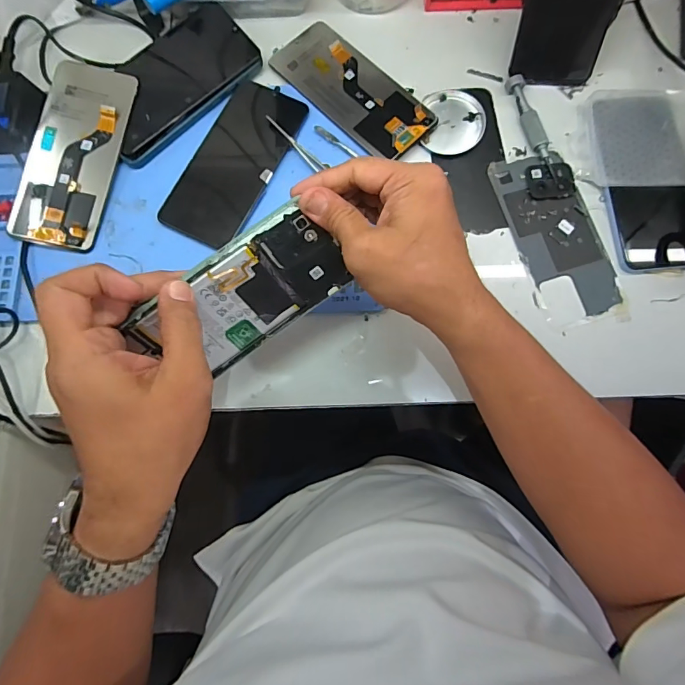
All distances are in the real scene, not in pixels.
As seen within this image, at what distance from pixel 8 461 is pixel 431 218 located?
1.280 feet

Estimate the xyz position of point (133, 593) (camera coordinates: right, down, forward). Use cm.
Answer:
(-12.3, 14.7, 29.1)

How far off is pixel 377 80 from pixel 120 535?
40.2cm

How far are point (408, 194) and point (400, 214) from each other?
12 mm

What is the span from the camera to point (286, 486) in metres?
0.503

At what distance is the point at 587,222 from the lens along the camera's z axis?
366 mm

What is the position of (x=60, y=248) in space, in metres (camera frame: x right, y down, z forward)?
(-0.239, -0.085, 0.376)

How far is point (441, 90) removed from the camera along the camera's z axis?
381 millimetres

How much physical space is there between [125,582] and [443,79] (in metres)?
0.463

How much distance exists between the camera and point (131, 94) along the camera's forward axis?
0.371 metres

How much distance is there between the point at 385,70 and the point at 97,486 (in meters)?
0.409

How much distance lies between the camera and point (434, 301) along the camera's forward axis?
24.7 centimetres

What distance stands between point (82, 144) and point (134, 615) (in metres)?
0.357

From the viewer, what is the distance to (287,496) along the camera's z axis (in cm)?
49.7

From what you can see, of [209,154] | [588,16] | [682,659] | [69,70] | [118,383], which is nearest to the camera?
[118,383]

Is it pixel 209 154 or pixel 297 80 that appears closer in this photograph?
pixel 297 80

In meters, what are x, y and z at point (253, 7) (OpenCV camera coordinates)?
(-0.085, -0.329, 0.385)

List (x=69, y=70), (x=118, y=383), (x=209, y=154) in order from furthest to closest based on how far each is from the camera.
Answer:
(x=209, y=154)
(x=69, y=70)
(x=118, y=383)

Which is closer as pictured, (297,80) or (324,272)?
(324,272)

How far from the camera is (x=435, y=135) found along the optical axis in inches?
15.02

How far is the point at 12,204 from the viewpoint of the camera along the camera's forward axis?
378mm

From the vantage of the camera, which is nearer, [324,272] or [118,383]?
[118,383]

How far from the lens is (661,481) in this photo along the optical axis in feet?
0.919
